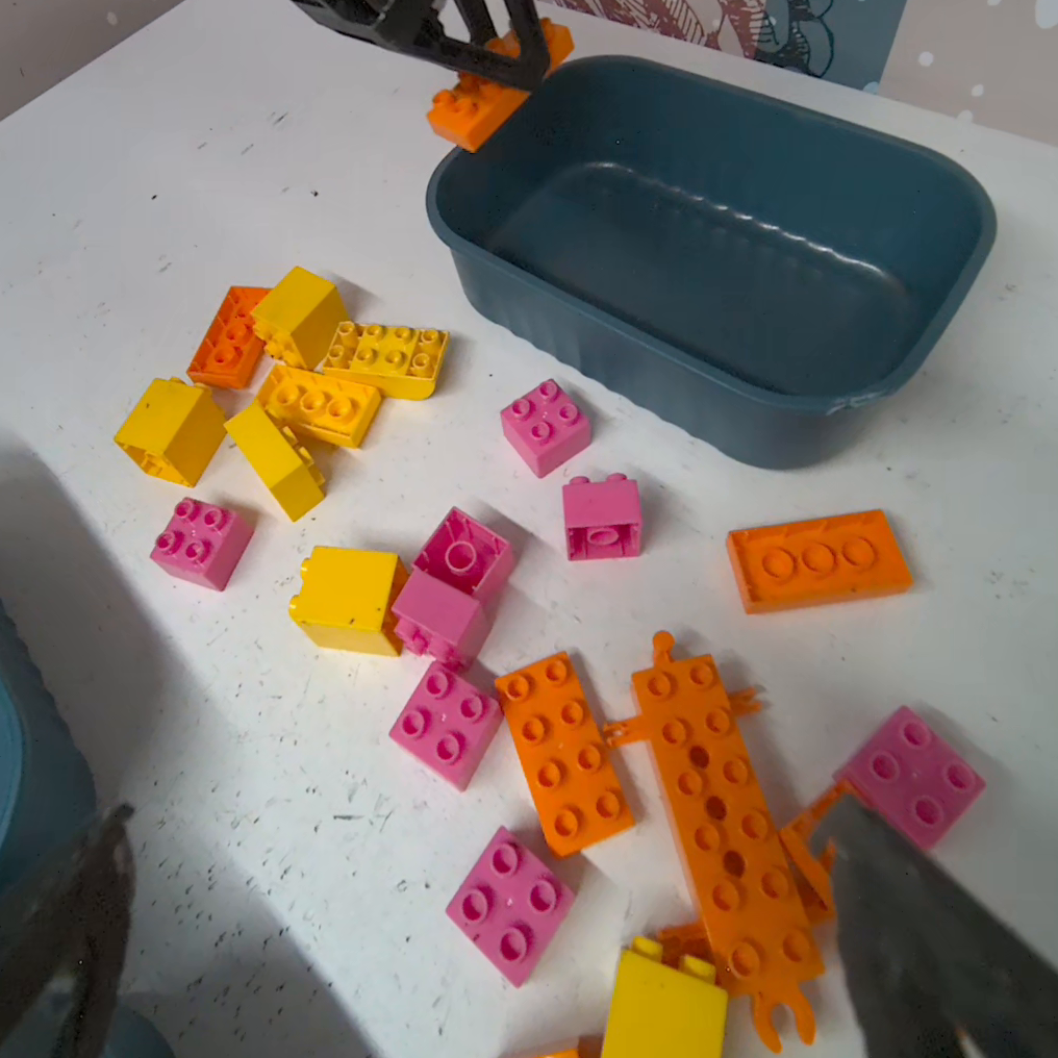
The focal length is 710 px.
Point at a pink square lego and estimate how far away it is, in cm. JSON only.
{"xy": [907, 772], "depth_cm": 23.7}
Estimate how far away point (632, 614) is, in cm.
29.9
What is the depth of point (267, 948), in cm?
25.3
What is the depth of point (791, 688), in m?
0.275
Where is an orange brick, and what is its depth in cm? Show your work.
Pixel: (831, 559)
Endpoints: (734, 573), (900, 549)
Size in the image = sqrt((900 - 734)^2 + (573 - 549)^2) = 168 px
Real size: about 6.6 cm
Depth = focal length * real size / size in the image = 710 * 6.6 / 168 = 27.9 cm
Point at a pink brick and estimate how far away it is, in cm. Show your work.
Pixel: (206, 537)
Endpoints: (169, 525), (237, 560)
Size in the image = sqrt((237 - 169)^2 + (560 - 525)^2) = 76 px
Real size: about 3.7 cm
Depth = focal length * real size / size in the image = 710 * 3.7 / 76 = 34.6 cm
